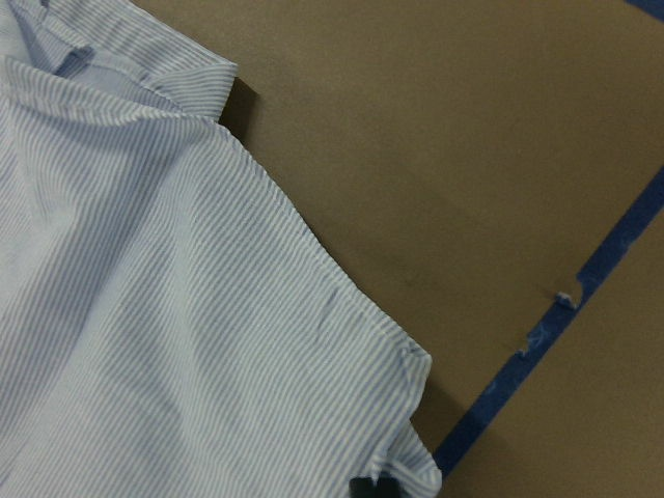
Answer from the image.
The z-distance from the camera to the surface at 382,400 is 16 cm.
A straight line from the surface at 607,302 to the surface at 496,87 would be 11 cm long.
Given the surface at 184,80 and the surface at 270,377, the farther one from the lens is the surface at 184,80.
In camera coordinates, the surface at 496,87 has a depth of 22 cm.
The distance from the camera to the surface at 607,302 is 20 cm.
The z-distance from the camera to the surface at 628,347 is 20 cm.
Seen from the camera, the surface at 154,127 lies at a depth of 22 cm.
